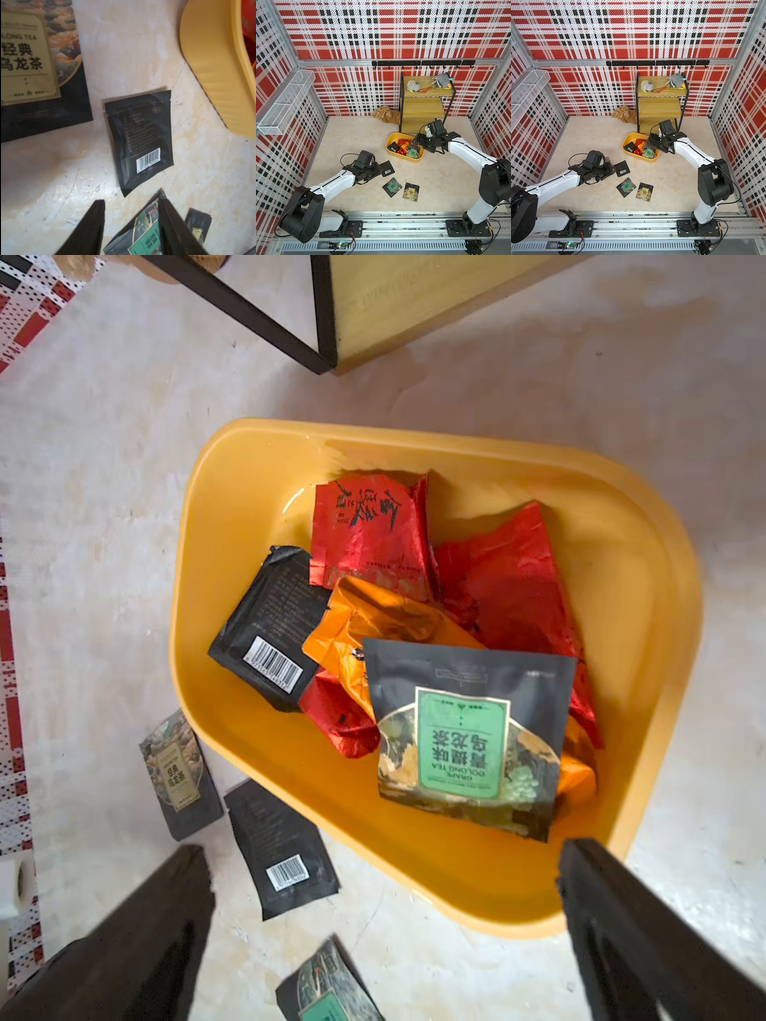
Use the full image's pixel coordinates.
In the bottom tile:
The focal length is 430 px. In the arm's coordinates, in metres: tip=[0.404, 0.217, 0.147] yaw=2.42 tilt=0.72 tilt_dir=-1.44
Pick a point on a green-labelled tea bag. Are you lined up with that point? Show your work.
Green-labelled tea bag: at (462, 740)
Going straight down, the gripper lands at: (513, 764)
Gap right in the picture ≈ -0.019 m
Gap up in the picture ≈ 0.008 m
Picture right, in the arm's axes = (cos(yaw), sin(yaw)) = (cos(2.42), sin(2.42)) = (-0.751, 0.661)
Picture up, in the arm's axes = (-sin(yaw), cos(yaw)) = (-0.661, -0.751)
Move = gap right * picture right + gap up * picture up = -0.019 * (-0.751, 0.661) + 0.008 * (-0.661, -0.751) = (0.009, -0.019) m
Goal = tip + move = (0.404, 0.217) + (0.009, -0.019) = (0.413, 0.198) m
Distance to move = sqrt(0.009^2 + (-0.019)^2) = 0.021 m
Lined up (within 0.02 m)? 0.021 >= 0.02, so no
